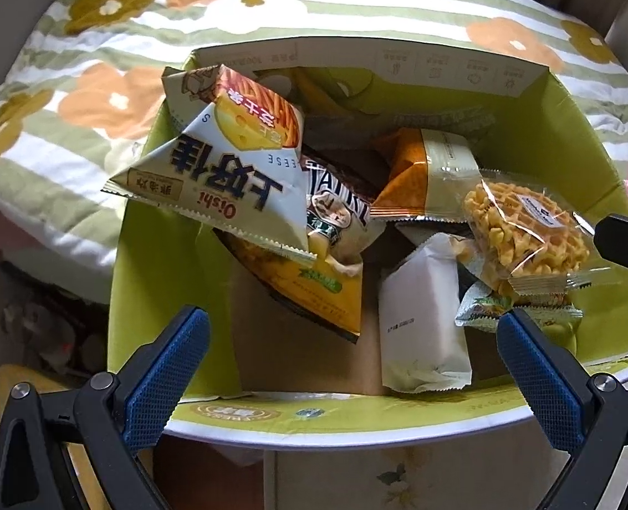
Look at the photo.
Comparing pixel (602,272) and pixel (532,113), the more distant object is pixel (532,113).
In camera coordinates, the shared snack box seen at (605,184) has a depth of 0.17 m.
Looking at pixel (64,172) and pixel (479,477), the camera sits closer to pixel (479,477).
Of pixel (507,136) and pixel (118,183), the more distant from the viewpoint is pixel (507,136).
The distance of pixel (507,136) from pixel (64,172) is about 0.65 m.
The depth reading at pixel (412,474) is 0.21 m.
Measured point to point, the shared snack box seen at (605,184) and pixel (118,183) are 0.31 m apart.
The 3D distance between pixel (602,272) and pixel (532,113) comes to 0.15 m.
